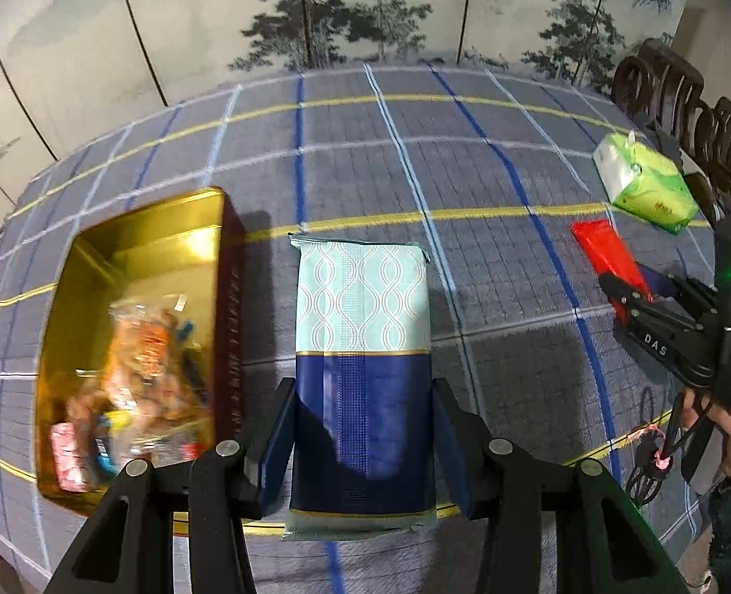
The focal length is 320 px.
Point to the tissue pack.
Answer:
(645, 190)

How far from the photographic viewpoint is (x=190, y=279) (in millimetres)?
236

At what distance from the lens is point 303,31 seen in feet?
2.124

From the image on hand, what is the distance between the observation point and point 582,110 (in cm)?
39.1

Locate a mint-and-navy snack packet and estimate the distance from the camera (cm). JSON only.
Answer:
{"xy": [364, 315], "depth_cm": 11.6}

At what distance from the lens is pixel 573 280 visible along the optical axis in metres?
0.231

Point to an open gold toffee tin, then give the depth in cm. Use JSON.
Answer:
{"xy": [158, 242], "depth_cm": 25.2}

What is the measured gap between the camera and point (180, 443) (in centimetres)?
14.7

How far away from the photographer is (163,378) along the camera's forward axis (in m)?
0.147

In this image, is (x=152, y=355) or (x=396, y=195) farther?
(x=396, y=195)

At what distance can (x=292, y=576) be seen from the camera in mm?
136

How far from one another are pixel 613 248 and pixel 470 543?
270mm

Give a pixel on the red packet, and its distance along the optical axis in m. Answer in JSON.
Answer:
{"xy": [606, 252], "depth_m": 0.228}

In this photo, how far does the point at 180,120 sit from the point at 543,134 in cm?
51.3

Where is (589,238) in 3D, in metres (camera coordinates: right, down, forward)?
(0.203, -0.054, 0.237)

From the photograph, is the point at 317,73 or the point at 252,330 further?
the point at 317,73

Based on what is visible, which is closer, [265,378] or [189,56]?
[265,378]

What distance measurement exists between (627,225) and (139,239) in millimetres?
497

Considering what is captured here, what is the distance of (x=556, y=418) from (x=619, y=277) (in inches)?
5.24

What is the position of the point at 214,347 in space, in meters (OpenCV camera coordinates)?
(-0.081, 0.027, 0.157)

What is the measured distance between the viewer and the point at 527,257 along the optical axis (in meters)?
0.241
